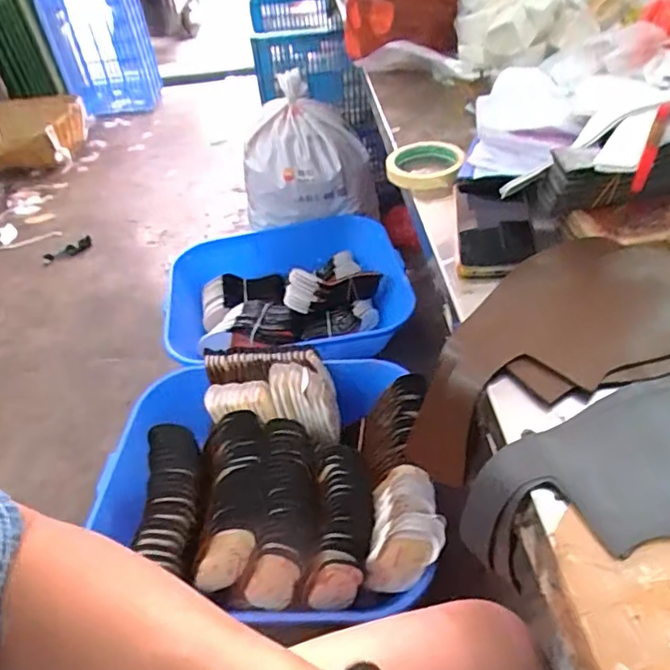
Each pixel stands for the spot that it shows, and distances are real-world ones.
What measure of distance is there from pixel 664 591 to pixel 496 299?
0.802 feet

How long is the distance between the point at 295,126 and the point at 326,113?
0.413ft

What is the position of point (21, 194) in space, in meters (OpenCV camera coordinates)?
(-1.315, -0.592, 2.323)

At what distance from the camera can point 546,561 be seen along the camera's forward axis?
1.071 feet

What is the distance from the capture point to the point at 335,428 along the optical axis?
1071 millimetres

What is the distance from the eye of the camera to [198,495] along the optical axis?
3.077ft

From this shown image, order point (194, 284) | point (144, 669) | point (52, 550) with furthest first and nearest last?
point (194, 284) → point (52, 550) → point (144, 669)

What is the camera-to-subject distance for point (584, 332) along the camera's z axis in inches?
16.49

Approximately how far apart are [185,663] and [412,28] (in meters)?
0.93

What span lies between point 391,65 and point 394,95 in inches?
1.80

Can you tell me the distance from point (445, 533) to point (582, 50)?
2.381 feet

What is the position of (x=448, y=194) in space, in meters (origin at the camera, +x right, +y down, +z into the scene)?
(0.135, -0.168, 0.648)

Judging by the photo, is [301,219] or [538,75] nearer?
[538,75]

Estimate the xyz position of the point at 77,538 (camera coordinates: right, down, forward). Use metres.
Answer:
(-0.126, 0.099, 0.279)

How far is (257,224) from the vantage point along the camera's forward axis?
1.66 m

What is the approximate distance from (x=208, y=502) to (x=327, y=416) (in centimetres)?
26.5

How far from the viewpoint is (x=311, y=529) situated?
0.85 metres

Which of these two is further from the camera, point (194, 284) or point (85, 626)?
point (194, 284)

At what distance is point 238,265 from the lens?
1623mm

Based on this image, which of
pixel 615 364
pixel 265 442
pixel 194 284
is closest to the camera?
pixel 615 364

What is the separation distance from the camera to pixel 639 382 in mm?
391

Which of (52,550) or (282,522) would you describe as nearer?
(52,550)

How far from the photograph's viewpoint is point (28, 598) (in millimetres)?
251
